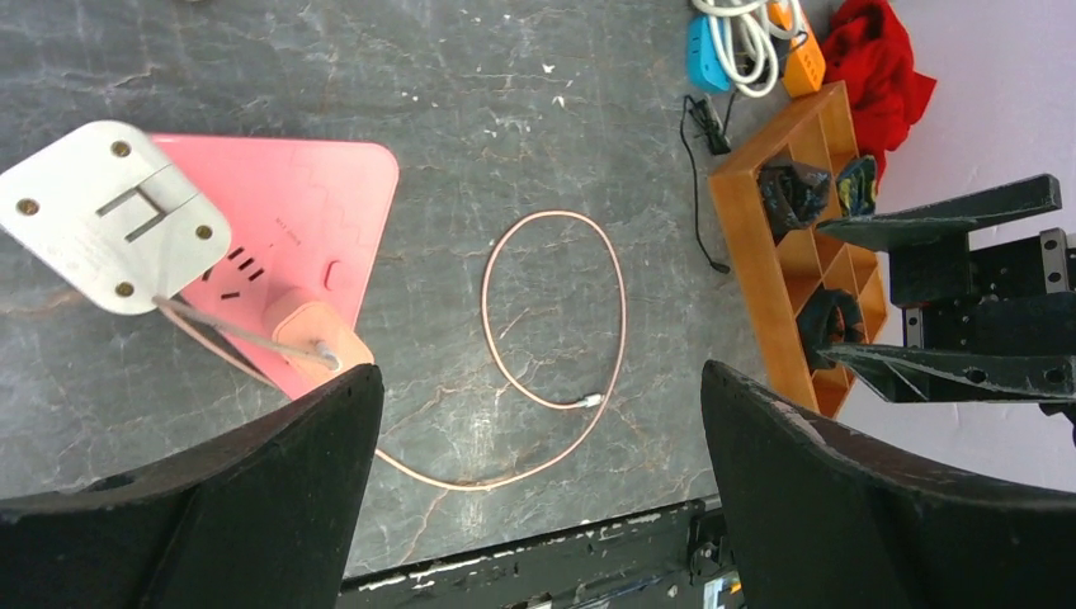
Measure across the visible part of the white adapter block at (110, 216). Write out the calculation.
True size ≈ 5.7 cm
Edge pixels: (55, 269), (170, 160)
Apparent size = √((170 - 55)² + (269 - 160)²) = 158 px
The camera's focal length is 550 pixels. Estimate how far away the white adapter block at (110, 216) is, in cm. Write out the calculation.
Depth = focal length × true size / apparent size = 550 × 5.7 / 158 = 19.8 cm
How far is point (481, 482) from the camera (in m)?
0.38
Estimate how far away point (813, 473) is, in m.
0.09
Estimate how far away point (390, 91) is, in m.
0.33
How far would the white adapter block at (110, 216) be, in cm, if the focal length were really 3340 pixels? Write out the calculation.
Depth = focal length × true size / apparent size = 3340 × 5.7 / 158 = 120.5 cm
